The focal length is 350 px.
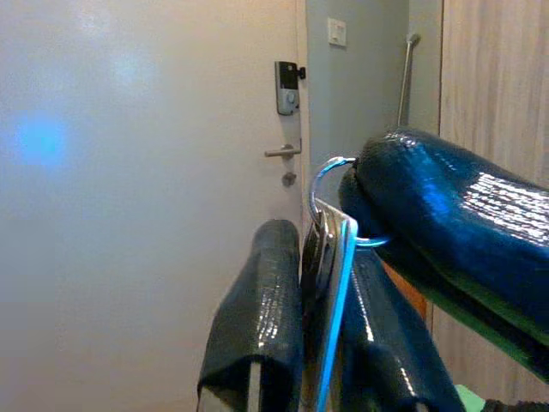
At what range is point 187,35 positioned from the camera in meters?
0.81

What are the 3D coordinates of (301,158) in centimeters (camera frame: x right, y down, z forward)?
(6.8, -13.6, 96.3)

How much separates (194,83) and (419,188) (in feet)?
2.77

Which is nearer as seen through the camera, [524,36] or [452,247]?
[452,247]

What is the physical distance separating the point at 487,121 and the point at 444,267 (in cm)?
92.2

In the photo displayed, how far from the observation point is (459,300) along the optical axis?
67 mm

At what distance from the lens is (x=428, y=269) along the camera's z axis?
0.07m

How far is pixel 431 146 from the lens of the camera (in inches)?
2.64

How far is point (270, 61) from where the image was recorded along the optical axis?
90.1 cm

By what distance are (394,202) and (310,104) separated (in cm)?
95.0

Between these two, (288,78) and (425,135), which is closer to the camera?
(425,135)

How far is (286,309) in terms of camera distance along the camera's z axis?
61mm

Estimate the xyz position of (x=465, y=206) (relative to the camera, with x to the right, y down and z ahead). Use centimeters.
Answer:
(3.3, 0.0, 6.0)

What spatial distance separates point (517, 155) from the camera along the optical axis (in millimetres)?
790

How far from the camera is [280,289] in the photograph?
2.52 inches

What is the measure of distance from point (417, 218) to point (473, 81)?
0.94 metres
